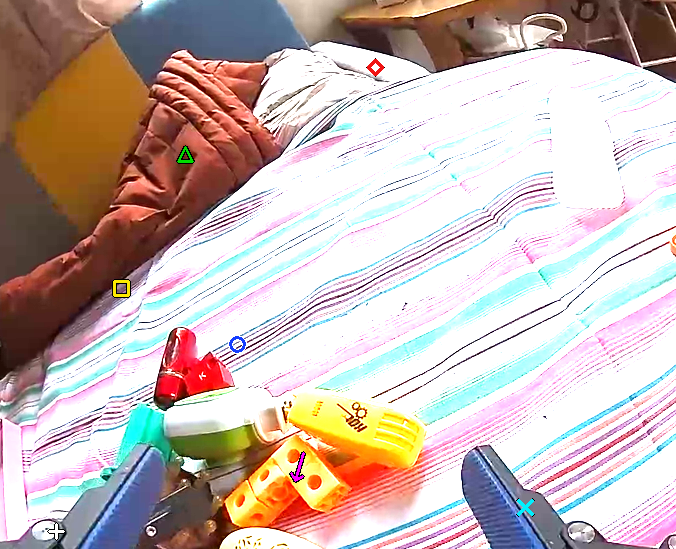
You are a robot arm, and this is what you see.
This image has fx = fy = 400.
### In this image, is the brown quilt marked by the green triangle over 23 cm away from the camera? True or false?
True

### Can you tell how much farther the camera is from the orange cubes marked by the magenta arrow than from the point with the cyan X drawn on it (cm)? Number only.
10.6

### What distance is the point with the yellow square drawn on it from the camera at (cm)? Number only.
44.8

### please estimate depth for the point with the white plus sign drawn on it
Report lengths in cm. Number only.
5.5

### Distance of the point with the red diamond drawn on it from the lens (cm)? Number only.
62.1

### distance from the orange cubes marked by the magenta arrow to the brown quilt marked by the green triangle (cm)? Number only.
43.3

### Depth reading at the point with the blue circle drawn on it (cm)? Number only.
29.8

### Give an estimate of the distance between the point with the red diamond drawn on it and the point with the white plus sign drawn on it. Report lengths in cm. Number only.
71.4

